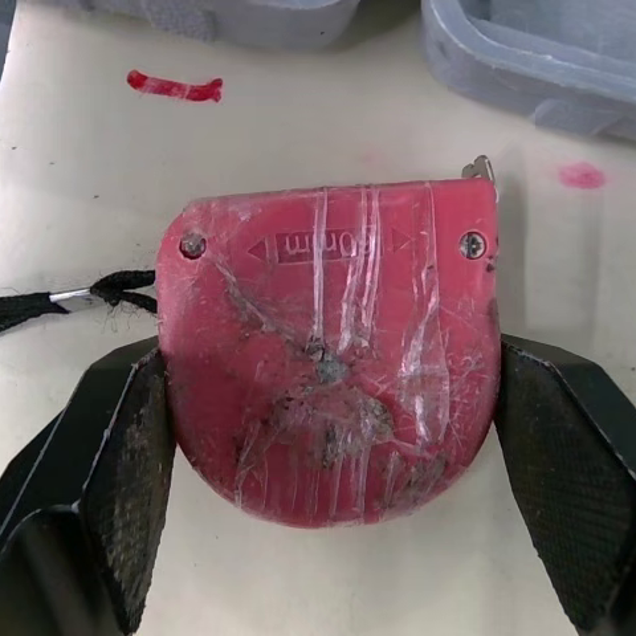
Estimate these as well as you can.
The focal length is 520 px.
the scuffed red tape measure near (329, 317) width (real): 0.055 m
the scuffed red tape measure near (329, 317) distance to camera: 0.086 m
